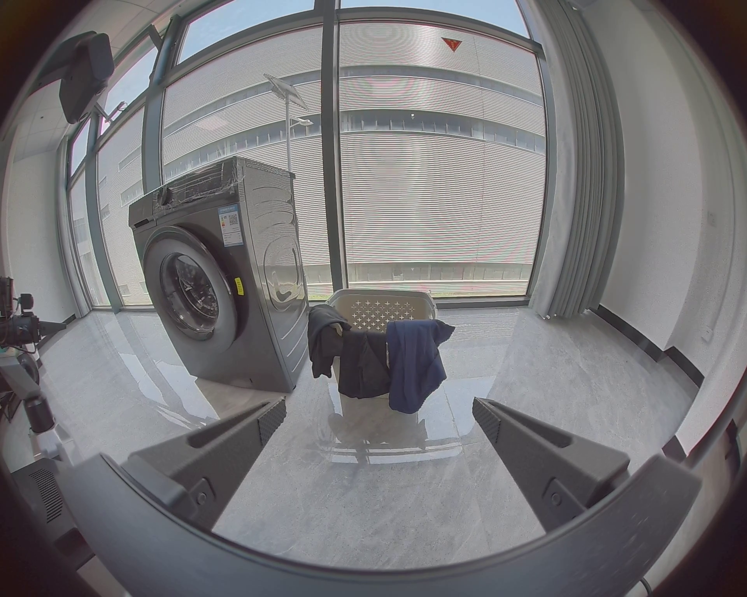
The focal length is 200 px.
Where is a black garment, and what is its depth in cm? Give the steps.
Position in the image: (364, 372)
Edges: (340, 363), (387, 366)
Span in pixels = √((387 − 340)² + (366 − 363)²) = 47 px
Actual span ≈ 14.9 cm
Distance = focal length × actual span / span in pixels = 200 × 14.9 / 47 = 63.4 cm
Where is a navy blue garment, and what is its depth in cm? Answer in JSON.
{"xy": [416, 367], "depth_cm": 55.8}
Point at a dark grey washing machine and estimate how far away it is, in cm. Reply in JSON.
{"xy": [216, 235], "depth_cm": 46.9}
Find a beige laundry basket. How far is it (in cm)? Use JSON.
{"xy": [367, 309], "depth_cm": 85.0}
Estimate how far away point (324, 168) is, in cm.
94.7
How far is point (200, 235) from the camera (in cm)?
46.8
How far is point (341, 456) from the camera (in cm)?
52.9
